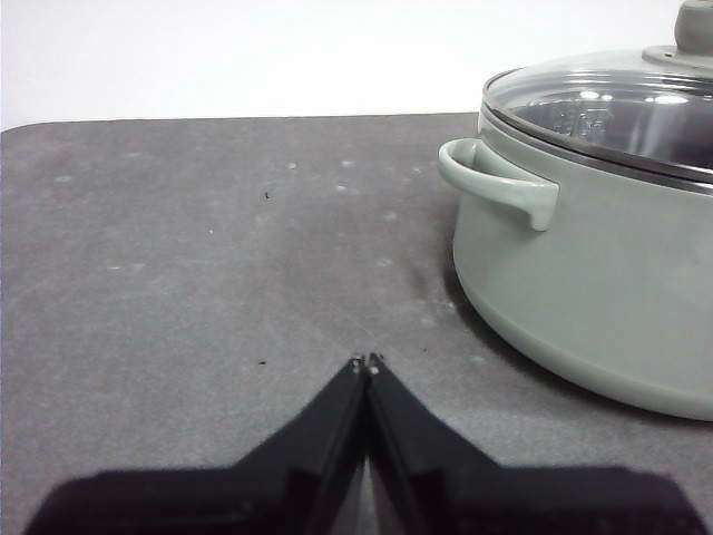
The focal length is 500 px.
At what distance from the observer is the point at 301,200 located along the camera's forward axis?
0.502 m

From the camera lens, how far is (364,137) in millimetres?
662

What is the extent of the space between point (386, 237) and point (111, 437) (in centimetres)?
25.9

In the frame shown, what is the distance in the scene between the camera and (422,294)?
369mm

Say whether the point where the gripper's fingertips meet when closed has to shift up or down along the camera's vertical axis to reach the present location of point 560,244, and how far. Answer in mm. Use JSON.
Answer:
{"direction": "up", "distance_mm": 38}

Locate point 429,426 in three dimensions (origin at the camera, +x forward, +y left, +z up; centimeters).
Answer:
(9.2, -1.2, -2.9)

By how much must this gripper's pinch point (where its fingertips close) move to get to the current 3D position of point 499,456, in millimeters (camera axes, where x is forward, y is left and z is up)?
(120, -67, -67)

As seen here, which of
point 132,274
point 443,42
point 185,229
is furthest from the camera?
point 443,42

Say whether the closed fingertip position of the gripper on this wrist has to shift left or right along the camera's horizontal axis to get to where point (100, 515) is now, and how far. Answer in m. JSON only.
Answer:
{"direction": "left", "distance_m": 0.027}

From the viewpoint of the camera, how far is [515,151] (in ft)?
0.832

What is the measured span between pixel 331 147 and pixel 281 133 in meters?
0.089

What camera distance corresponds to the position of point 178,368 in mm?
300

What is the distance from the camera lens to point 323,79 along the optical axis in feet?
2.427

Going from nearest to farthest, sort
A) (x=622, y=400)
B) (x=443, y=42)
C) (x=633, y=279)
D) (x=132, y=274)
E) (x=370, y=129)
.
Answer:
(x=633, y=279) → (x=622, y=400) → (x=132, y=274) → (x=370, y=129) → (x=443, y=42)

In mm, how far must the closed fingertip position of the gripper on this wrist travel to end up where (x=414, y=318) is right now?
216

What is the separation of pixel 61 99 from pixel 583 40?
2.479 ft

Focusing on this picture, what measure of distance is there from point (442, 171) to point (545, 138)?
50 millimetres

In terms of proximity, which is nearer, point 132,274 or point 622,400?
point 622,400

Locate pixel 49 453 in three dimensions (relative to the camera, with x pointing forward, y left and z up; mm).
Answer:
(249, 155, -91)

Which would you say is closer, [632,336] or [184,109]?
[632,336]

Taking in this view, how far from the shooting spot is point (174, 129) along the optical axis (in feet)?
2.245

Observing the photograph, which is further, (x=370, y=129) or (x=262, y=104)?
(x=262, y=104)

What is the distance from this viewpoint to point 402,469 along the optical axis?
0.258 feet

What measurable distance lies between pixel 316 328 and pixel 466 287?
0.102 meters

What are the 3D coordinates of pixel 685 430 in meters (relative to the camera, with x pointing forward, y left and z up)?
(0.266, -0.168, -0.085)

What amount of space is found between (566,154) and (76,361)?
29.4cm

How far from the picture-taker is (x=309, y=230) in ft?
1.476
